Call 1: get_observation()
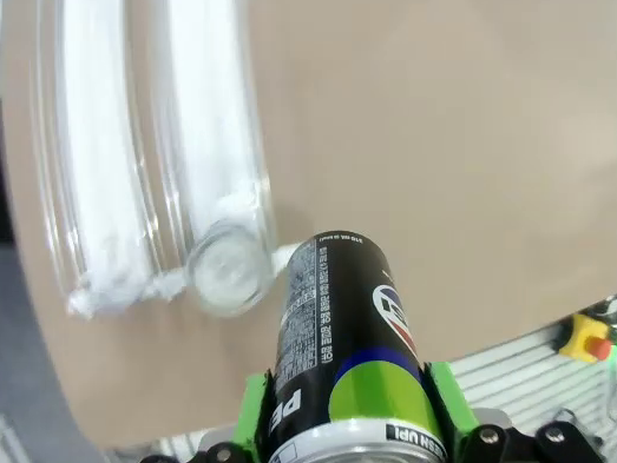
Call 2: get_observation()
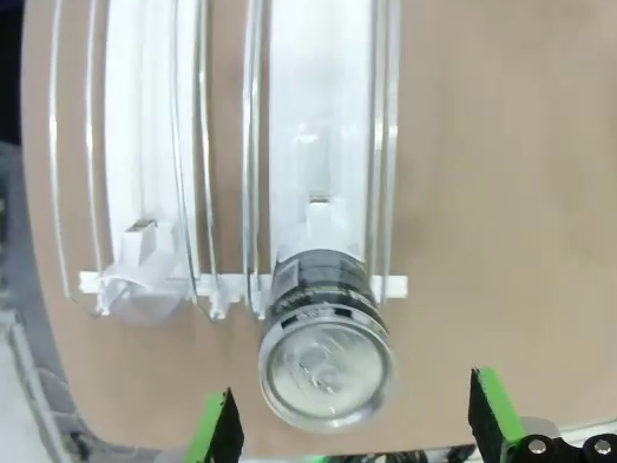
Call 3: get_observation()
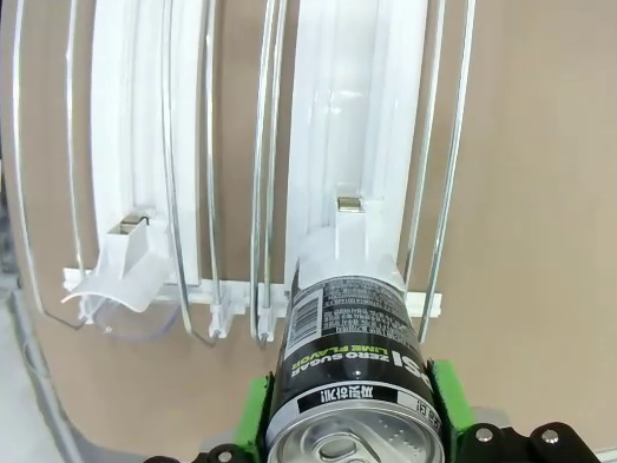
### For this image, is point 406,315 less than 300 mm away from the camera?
Yes

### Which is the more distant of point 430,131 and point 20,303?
point 20,303

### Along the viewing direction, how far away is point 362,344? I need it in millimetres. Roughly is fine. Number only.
124

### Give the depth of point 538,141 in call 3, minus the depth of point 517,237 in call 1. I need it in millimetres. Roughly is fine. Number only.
-256

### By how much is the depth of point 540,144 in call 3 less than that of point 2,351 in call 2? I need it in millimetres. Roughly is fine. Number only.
1005

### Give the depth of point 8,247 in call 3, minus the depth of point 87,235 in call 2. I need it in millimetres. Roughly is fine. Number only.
944

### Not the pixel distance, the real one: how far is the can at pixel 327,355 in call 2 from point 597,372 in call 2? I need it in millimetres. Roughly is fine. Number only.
339

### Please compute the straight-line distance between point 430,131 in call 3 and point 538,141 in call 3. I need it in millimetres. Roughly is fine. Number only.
69

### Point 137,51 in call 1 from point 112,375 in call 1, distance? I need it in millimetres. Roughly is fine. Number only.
339

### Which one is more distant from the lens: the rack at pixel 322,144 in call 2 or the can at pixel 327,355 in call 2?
rack

